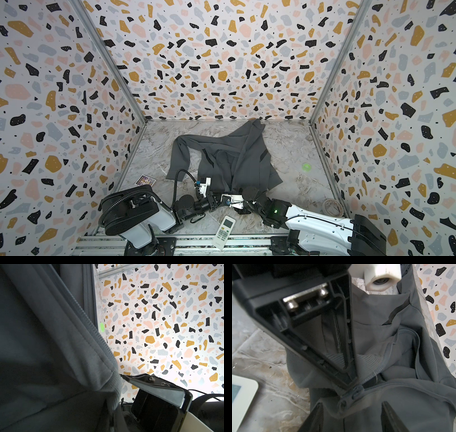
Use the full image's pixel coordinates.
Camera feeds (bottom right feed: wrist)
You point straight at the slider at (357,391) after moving 5 mm right and 8 mm up.
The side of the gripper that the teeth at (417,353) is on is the right.
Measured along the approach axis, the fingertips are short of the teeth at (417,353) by 216 mm.
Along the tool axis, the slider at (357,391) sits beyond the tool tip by 9 mm.
